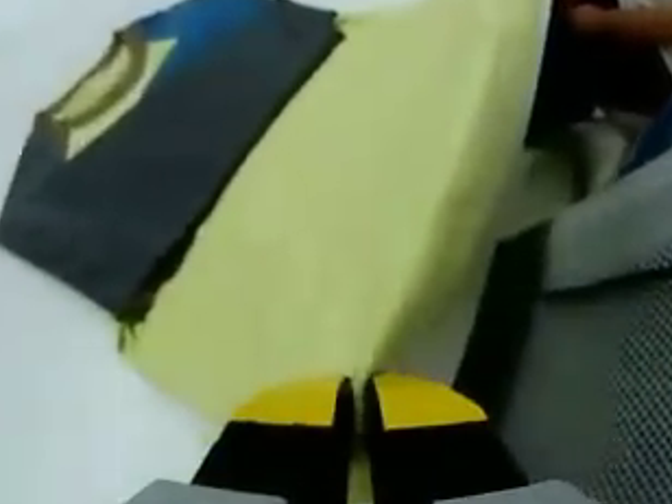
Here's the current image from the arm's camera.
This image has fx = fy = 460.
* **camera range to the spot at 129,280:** 27.9 centimetres
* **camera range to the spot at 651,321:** 17.3 centimetres
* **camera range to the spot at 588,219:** 24.4 centimetres
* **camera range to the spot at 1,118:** 34.7 centimetres
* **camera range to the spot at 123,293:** 27.6 centimetres
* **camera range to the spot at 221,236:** 28.5 centimetres
